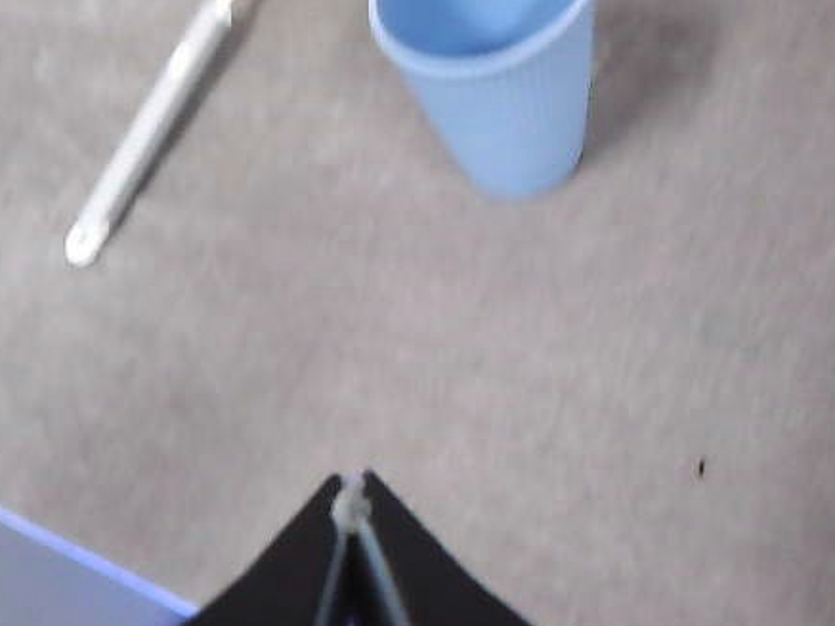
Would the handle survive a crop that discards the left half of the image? No.
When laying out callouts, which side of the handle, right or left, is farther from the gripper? Left.
